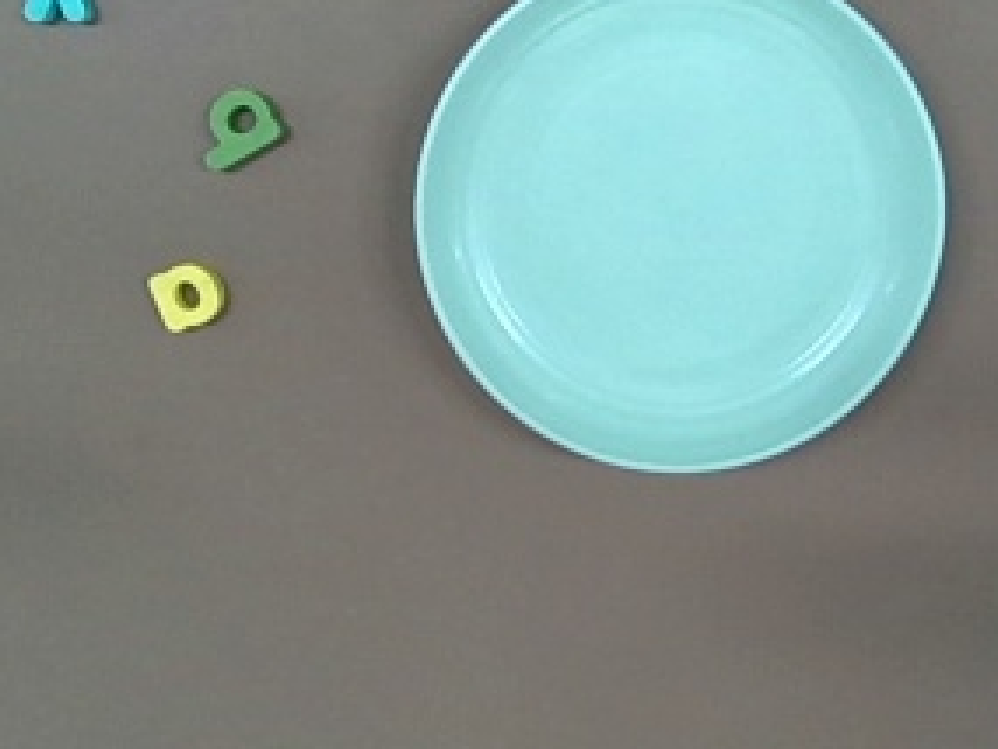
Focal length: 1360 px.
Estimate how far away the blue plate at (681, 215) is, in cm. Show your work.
True span ≈ 19.8 cm
Edges: (418, 210), (943, 210)
Apparent span = 943 - 418 = 525 px
Depth = focal length × true span / apparent span = 1360 × 19.8 / 525 = 51.3 cm
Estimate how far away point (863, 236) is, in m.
0.527
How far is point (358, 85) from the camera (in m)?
0.525
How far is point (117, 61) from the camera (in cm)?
52.4
